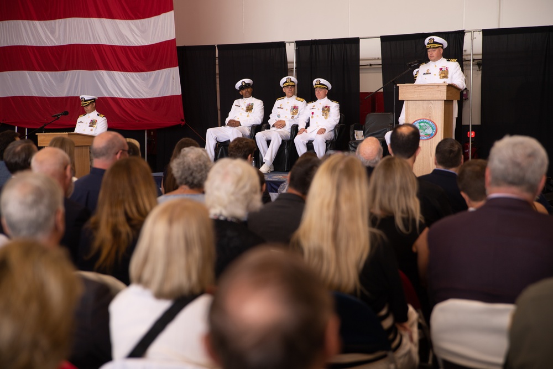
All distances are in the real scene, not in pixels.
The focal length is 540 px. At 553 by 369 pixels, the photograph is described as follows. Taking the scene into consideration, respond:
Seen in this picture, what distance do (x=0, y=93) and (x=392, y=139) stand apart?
810 cm

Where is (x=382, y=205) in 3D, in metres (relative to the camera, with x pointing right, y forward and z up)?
(0.48, 2.45, -0.10)

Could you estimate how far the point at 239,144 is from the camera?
14.8 feet

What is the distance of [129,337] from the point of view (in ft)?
4.48

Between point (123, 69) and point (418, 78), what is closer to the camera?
point (418, 78)

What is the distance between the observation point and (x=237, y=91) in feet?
29.9

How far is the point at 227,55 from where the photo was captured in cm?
909

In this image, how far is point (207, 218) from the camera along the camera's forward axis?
1430 mm

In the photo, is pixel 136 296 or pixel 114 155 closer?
pixel 136 296

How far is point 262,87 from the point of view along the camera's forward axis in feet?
29.2

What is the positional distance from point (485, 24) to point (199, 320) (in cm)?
811

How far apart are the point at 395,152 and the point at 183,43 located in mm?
7384

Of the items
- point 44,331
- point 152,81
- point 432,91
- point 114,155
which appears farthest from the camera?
point 152,81

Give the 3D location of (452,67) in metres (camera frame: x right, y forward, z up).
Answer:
(2.22, 6.75, 1.48)

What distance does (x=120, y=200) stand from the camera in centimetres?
216

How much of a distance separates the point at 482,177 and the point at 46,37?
8708 mm

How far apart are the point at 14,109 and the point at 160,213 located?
9.10 metres

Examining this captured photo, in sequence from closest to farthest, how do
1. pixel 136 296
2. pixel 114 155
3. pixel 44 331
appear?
1. pixel 44 331
2. pixel 136 296
3. pixel 114 155

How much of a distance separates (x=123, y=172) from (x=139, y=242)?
850mm

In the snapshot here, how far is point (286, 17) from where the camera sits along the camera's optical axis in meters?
9.45

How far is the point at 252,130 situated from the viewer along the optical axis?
7.94 meters

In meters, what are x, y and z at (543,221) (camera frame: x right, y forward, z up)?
(0.87, 1.74, -0.12)

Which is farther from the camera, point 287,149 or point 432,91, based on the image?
point 287,149
